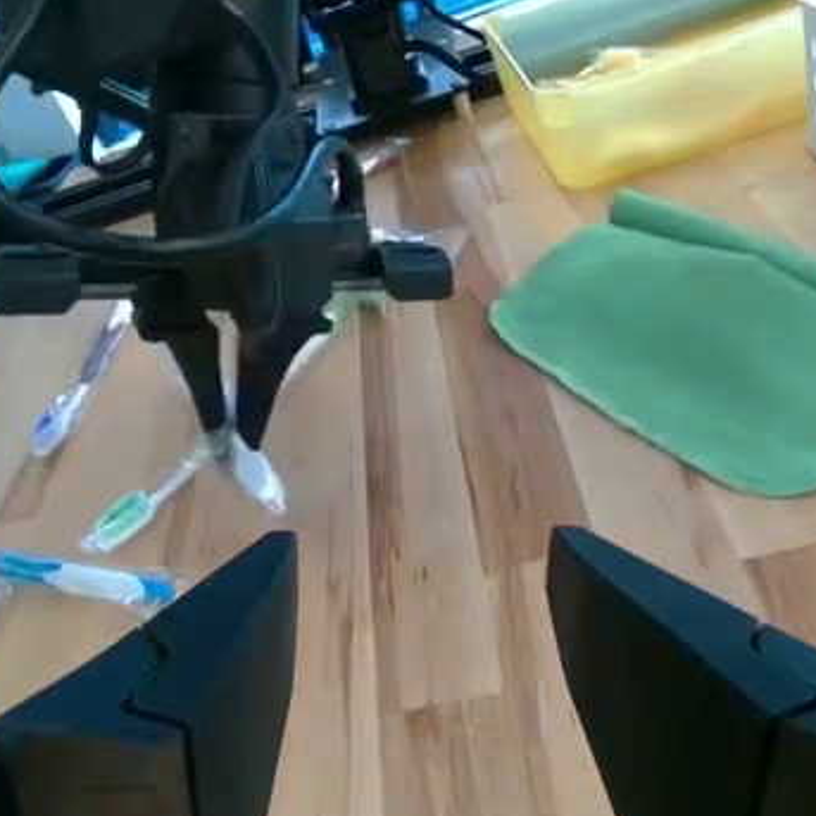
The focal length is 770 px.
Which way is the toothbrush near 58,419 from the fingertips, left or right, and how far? 19.1 cm left, more or less.
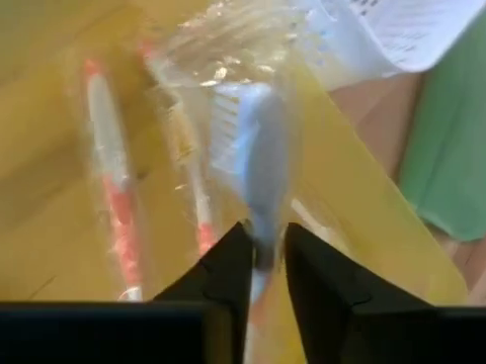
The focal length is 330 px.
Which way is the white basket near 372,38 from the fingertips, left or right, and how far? 4.3 cm right, more or less.
